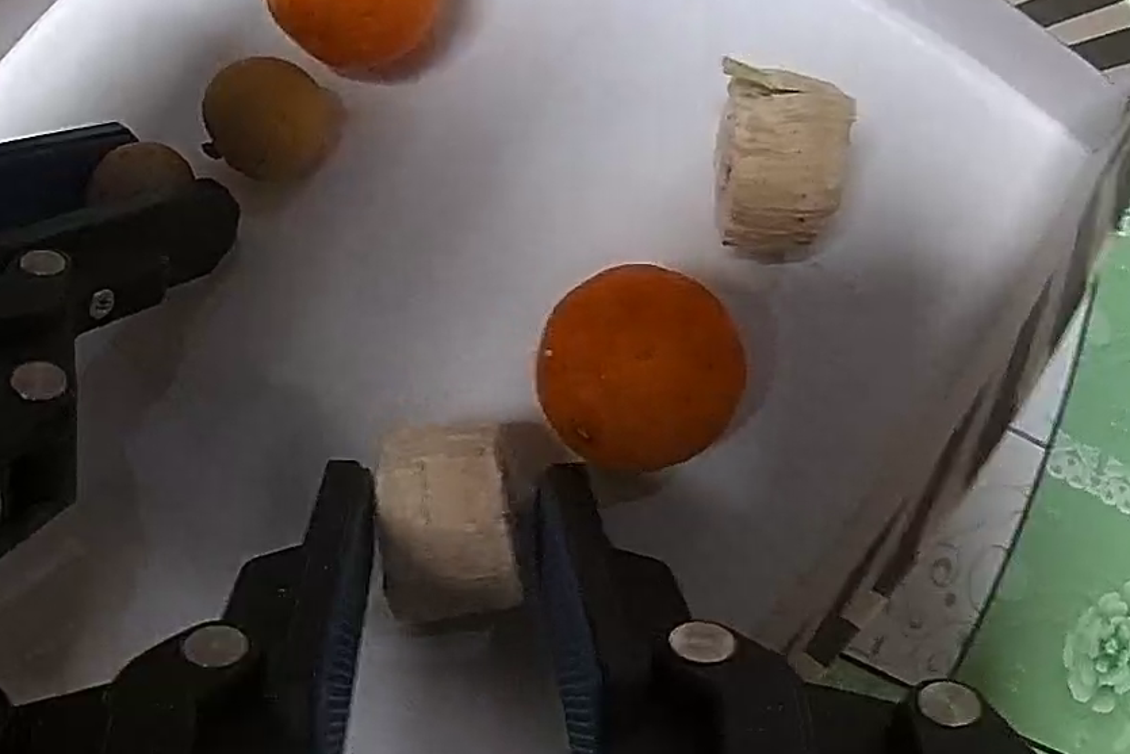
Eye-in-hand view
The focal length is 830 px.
Is the orange @ (638, 358) less than 1 cm in width? Answer yes or no.
no

To bring the beige chunk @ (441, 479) to the orange @ (638, 358), should the robot move it toward the left or the right side of the image?
right

is the orange @ (638, 358) down or up from the beige chunk in the frame
up

